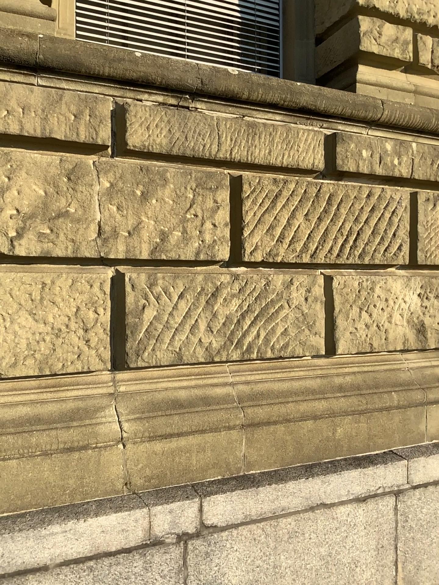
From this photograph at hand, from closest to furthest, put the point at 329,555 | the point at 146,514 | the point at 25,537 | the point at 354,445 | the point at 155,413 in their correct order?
the point at 25,537, the point at 146,514, the point at 155,413, the point at 329,555, the point at 354,445

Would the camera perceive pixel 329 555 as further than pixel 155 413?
Yes

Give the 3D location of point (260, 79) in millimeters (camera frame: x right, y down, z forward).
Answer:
(216, -1058, 2492)

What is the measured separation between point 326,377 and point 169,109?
161 cm

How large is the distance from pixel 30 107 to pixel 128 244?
2.29ft

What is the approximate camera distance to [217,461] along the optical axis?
2289mm

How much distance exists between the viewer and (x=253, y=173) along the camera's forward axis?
8.14ft

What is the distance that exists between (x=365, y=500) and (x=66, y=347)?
1.68 m

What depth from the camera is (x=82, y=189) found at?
213 cm

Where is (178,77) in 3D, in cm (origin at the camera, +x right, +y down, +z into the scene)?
(-19, -99, 231)

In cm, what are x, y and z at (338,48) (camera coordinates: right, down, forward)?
(74, -147, 299)

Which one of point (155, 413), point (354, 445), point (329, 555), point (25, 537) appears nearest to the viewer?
point (25, 537)

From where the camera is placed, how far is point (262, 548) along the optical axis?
2.22 metres

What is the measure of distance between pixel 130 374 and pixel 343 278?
129cm

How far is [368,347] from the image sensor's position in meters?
2.83

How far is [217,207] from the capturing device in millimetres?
2395

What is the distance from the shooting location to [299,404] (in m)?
2.52

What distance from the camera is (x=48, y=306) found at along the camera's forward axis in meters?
2.09

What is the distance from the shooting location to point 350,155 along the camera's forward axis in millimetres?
2717

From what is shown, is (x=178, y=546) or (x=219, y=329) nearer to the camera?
(x=178, y=546)

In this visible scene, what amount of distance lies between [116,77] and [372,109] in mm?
1447

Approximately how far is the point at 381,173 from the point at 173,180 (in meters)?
1.26

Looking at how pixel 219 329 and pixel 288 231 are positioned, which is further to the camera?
pixel 288 231
